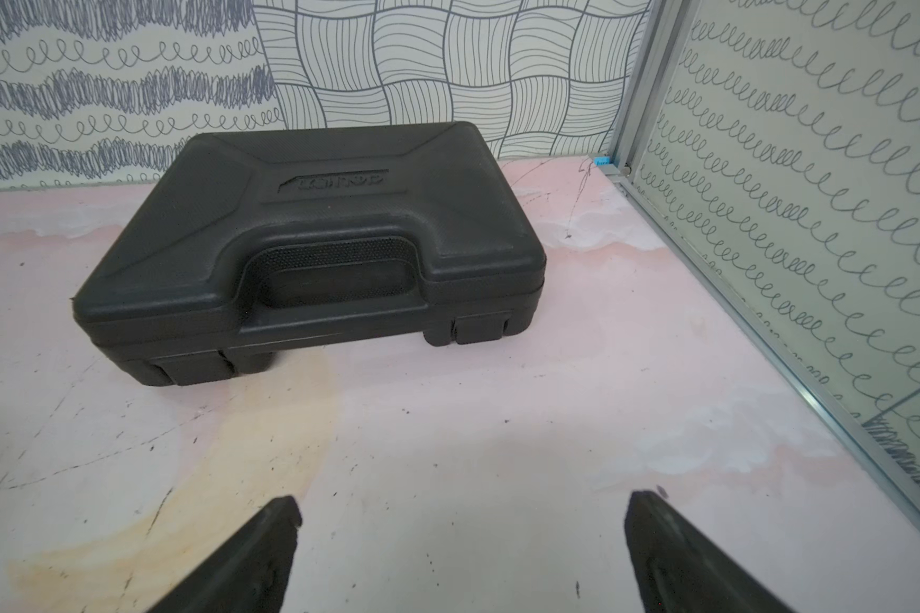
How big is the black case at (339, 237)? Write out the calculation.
True size ≈ 23.3 cm
Edge pixels: (91, 274), (522, 211)
Size in pixels = √((522 - 91)² + (274 - 211)²) = 436 px
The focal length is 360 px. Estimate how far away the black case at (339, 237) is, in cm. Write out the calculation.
Distance from the camera = focal length · true size / size in pixels = 360 · 23.3 / 436 = 19.2 cm
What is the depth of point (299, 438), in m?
0.19
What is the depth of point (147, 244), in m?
0.19
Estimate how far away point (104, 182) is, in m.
0.39
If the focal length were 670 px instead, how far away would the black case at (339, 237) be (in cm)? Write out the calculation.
Distance from the camera = focal length · true size / size in pixels = 670 · 23.3 / 436 = 35.8 cm
